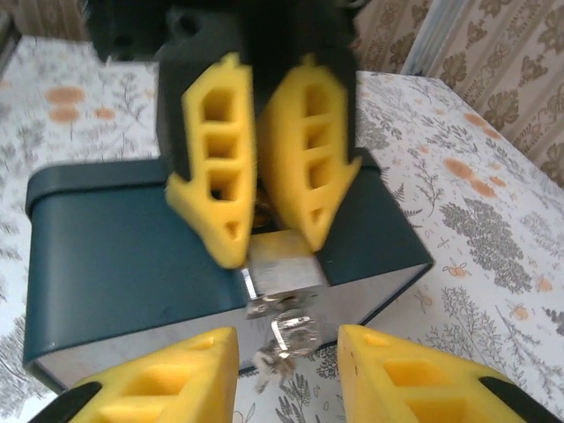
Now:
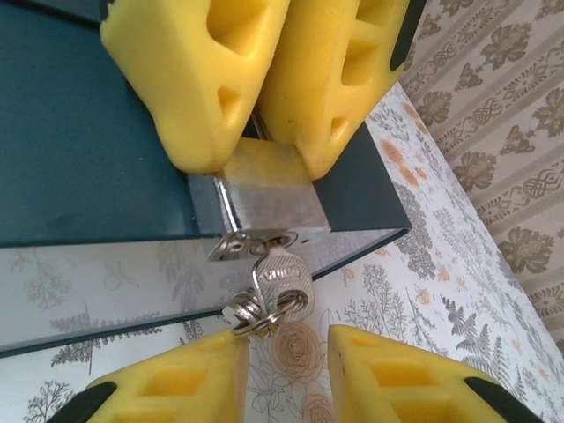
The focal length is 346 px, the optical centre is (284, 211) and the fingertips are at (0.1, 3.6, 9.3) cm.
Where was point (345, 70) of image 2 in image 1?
[312, 178]
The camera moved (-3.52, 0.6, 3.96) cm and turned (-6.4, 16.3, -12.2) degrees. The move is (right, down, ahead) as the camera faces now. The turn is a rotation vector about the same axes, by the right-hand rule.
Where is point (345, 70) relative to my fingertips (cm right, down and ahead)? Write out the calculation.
In image 1: (312, 178)
Lens distortion: small
With the camera's turn undone = (312, 178) rotated by (6.4, -16.3, 12.2) degrees = (224, 134)
Shift in x = 224 - 345 = -121 px
Pixels from centre = 224 - 284 = -60 px
Depth = (focal length * move right - pixels from centre * move ahead) / shift = (346 * (-3.52) - (-60) * 3.96) / (-121) = (-1217.92 - (-237.6)) / (-121) = -980.32 / (-121) = 8.1 cm
Right of the camera = (x - centre x) * depth / focal length = (345 - 284) * 8.1 / 346 = 1.4 cm
Down from the camera = (y - centre y) * depth / focal length = (70 - 211) * 8.1 / 346 = -3.3 cm
Offset = (right, down, depth) - fingertips = (1.4, -3.3, 8.1) - (0.1, 3.6, 9.3) = (1.3, -6.9, -1.2) cm
Between the fingers? no
